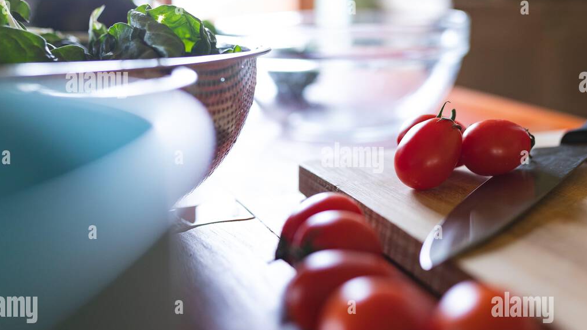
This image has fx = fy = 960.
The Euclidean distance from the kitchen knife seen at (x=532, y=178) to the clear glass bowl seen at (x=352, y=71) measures 32.2cm.
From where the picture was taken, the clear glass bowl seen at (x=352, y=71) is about 98.7cm away.
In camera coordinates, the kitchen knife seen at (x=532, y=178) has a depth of 71.6cm.
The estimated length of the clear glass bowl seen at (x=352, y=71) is 21.8cm.
